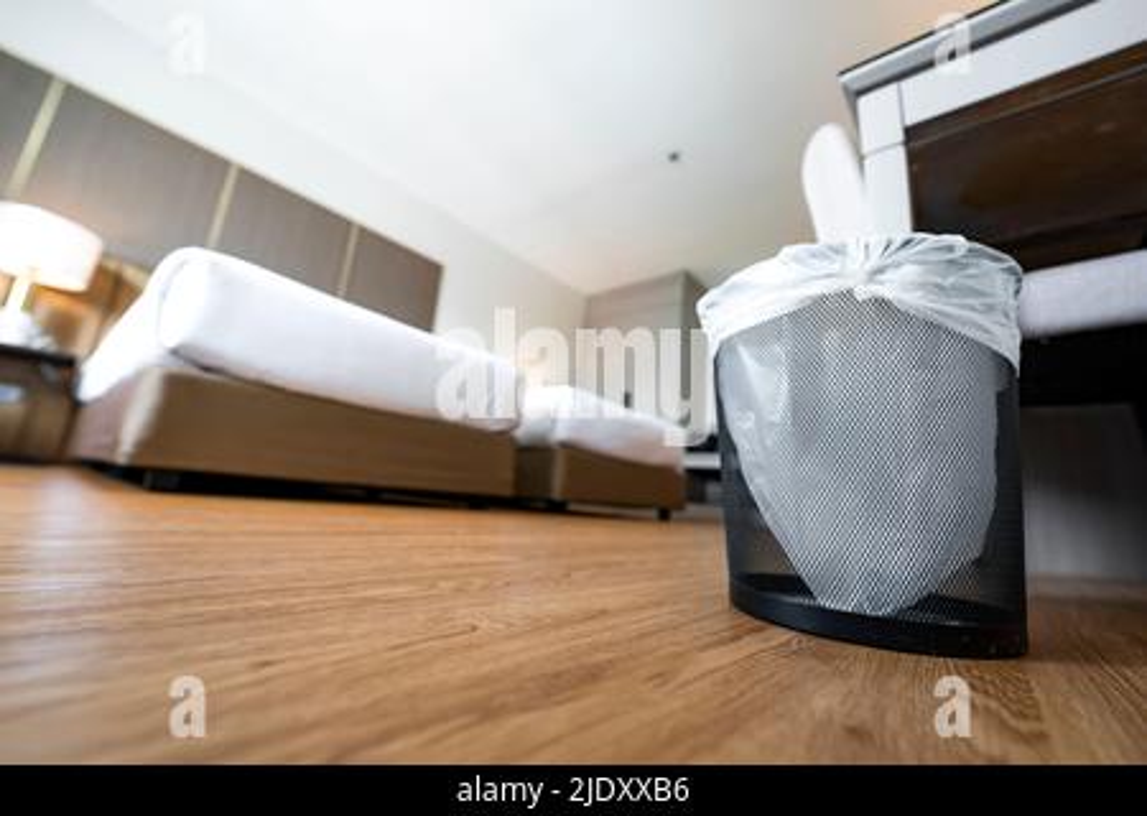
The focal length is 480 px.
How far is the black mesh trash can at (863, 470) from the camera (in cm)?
39.3
